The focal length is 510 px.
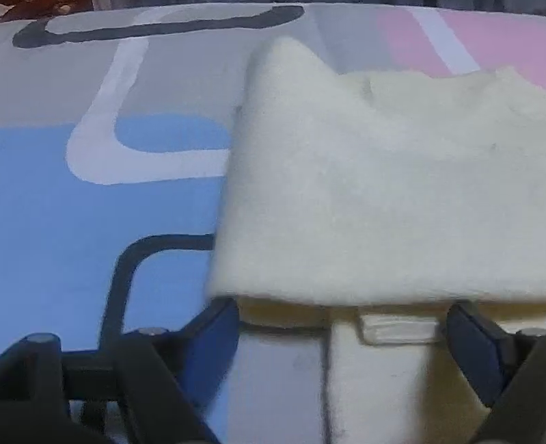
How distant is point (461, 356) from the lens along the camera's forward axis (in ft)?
0.404

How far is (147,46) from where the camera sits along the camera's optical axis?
34.6 cm

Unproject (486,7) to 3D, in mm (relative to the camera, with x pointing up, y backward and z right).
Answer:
(516, -1074, 504)

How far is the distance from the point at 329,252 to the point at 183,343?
6.9 centimetres

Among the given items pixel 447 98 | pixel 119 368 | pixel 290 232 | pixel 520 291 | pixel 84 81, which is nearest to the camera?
pixel 119 368

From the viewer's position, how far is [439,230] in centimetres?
17.7

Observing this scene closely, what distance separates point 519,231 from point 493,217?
1.2cm

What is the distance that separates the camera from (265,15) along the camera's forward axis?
0.382 meters

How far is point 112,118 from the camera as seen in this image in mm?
279

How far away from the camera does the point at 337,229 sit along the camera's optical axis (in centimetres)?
17.7

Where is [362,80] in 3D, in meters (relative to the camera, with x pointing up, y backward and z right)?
(0.081, -0.281, 0.050)

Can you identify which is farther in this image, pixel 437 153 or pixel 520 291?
pixel 437 153

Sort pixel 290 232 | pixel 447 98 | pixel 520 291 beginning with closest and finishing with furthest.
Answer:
pixel 520 291 < pixel 290 232 < pixel 447 98

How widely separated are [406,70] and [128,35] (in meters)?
0.211

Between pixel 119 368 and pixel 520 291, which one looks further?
pixel 520 291

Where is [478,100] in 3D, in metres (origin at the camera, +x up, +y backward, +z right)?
(0.069, -0.268, 0.116)

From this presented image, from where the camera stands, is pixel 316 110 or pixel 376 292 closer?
pixel 376 292

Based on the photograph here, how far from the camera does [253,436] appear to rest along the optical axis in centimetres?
14.2

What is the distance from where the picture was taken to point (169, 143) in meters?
0.256

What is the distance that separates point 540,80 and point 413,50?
0.091 m

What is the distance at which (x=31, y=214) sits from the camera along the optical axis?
21.9cm

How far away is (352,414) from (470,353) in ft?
0.140

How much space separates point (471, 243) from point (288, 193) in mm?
69
